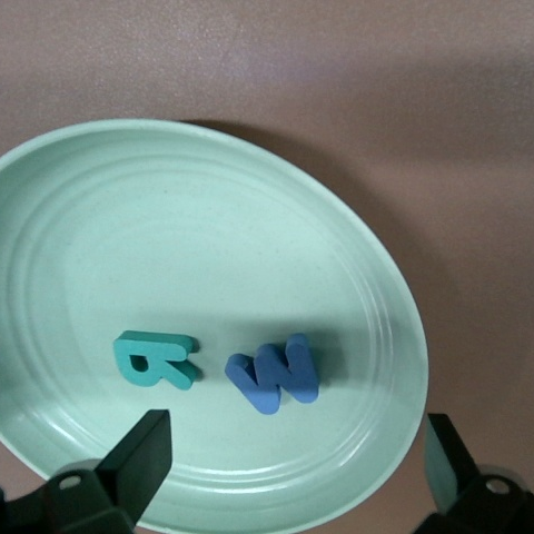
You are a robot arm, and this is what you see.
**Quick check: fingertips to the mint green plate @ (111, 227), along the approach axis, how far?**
approximately 1.9 cm

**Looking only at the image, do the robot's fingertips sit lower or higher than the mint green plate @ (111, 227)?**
lower

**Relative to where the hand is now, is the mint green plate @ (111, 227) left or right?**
left

